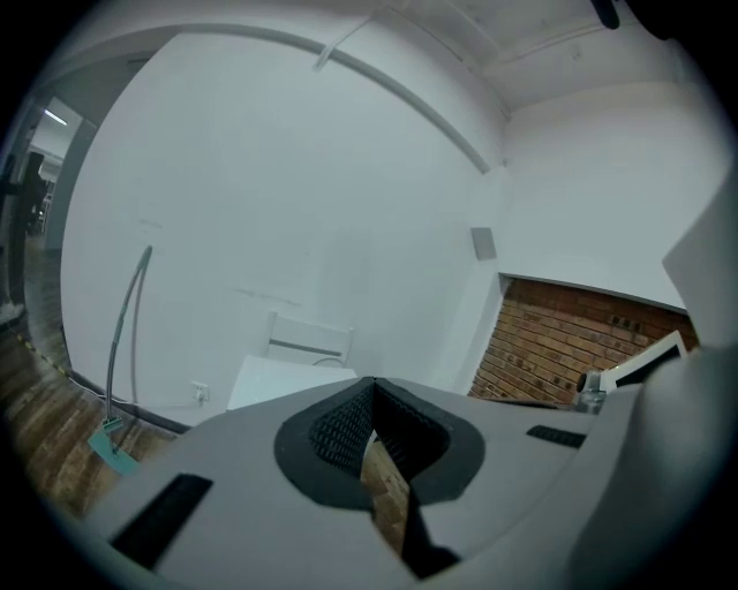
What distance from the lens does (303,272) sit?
2.094ft

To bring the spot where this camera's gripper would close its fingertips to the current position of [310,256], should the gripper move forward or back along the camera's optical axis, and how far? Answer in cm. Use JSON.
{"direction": "forward", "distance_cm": 52.8}

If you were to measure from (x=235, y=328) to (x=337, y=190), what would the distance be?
670 mm

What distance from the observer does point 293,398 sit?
7.6 cm

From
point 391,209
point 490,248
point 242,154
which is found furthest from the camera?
point 490,248

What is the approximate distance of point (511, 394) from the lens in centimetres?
81.5

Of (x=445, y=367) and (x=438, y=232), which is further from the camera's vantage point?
(x=445, y=367)

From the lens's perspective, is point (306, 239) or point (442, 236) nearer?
point (306, 239)

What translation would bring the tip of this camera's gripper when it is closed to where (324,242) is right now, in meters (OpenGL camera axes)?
(-0.187, 0.253, -0.540)

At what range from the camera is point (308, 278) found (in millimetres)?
650

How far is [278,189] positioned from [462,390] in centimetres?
154.1

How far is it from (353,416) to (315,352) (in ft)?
2.214

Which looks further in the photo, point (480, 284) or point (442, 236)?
point (480, 284)

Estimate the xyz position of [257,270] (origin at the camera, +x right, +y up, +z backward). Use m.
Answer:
(-0.411, 0.086, -0.567)

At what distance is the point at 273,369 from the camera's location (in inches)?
20.84

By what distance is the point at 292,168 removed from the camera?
53.9 centimetres

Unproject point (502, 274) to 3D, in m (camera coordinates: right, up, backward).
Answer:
(0.867, 0.126, -0.989)

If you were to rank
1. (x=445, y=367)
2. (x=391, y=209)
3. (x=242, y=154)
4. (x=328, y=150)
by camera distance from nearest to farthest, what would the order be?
(x=242, y=154), (x=328, y=150), (x=391, y=209), (x=445, y=367)

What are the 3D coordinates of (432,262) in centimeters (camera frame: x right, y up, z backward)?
(33.1, 16.9, -88.9)

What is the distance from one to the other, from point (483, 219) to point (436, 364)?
0.988 m

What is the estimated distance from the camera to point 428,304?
0.931 m

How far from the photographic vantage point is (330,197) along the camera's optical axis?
2.040ft

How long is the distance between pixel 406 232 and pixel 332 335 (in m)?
0.578

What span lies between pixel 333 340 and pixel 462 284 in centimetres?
84.6

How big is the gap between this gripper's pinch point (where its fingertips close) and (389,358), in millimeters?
833

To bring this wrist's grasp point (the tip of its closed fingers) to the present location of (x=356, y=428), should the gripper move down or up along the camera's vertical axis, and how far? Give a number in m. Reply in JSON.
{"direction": "down", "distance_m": 0.021}

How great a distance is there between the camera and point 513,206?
0.925 m
